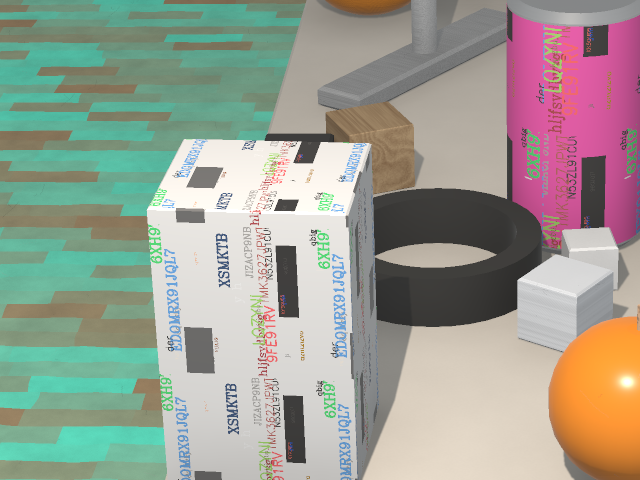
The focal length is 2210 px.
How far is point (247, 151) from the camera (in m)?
0.88
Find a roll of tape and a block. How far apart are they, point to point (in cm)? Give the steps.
Roll of tape: pixel (454, 285), depth ≈ 98.5 cm
Block: pixel (563, 301), depth ≈ 95.5 cm
Difference across the image ≈ 4.6 cm
Depth difference = 98.5 − 95.5 = 3.0 cm
Distance = √(difference across the image² + depth difference²) = √(4.6² + 3.0²) = 5.5 cm
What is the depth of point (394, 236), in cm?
106.6
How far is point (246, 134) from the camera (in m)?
3.05
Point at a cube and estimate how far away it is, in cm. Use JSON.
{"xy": [384, 140], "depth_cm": 111.6}
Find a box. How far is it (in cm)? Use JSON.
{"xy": [266, 309], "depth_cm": 84.2}
